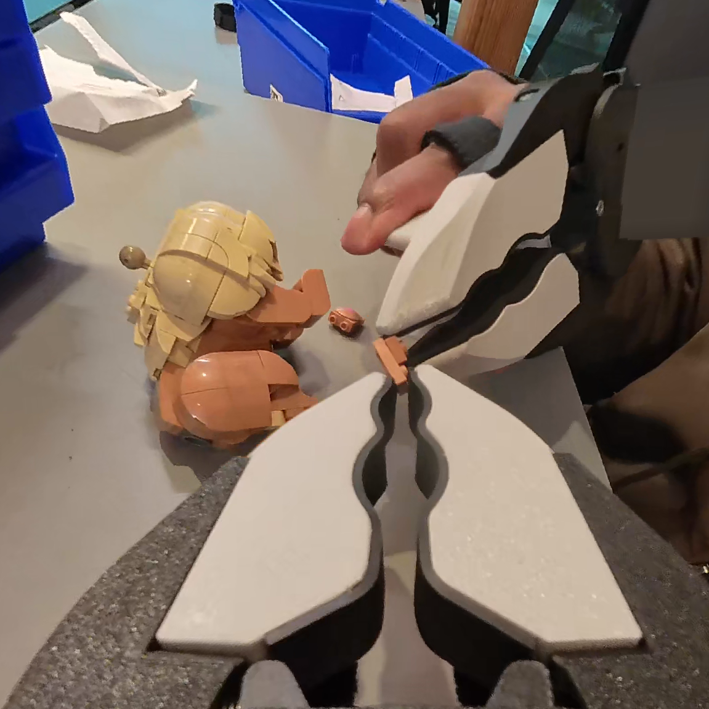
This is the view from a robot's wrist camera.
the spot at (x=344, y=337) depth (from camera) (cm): 29.6
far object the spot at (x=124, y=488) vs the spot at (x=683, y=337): spot at (x=683, y=337)
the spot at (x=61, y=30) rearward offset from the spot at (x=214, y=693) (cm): 72.7
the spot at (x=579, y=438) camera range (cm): 26.5
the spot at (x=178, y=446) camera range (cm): 22.5
